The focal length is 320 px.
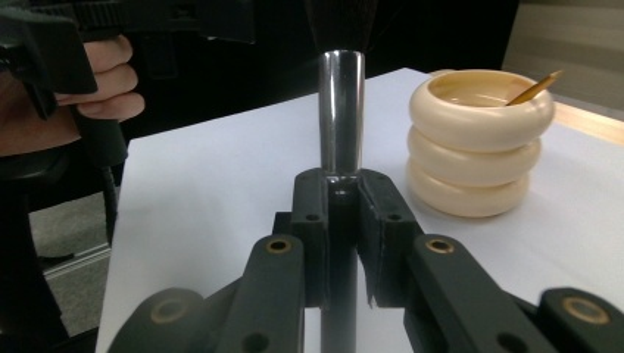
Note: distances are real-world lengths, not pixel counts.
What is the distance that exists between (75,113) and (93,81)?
0.356 ft

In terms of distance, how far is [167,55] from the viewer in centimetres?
19.2

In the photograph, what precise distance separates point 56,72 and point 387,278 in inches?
4.61

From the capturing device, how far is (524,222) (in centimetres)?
25.5

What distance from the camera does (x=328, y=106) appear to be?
0.08m

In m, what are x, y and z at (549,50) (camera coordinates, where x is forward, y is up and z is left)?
(1.237, 0.489, -0.928)

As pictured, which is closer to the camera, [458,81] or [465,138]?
[465,138]

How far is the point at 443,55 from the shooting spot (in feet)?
3.60

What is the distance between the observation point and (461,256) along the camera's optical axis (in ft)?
0.21

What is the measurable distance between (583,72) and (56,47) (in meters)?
1.57

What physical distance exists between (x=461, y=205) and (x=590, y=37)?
1.33m

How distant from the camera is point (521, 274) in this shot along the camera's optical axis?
219 millimetres

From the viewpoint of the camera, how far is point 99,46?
17.2 centimetres

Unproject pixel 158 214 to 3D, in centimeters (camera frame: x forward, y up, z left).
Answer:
(32.1, -3.9, 15.5)

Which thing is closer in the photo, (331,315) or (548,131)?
(331,315)

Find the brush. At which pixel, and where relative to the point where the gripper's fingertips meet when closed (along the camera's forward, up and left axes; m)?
(340, 111), offset (-0.032, 0.023, 0.002)

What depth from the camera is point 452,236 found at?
0.832ft

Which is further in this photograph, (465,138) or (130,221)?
(130,221)
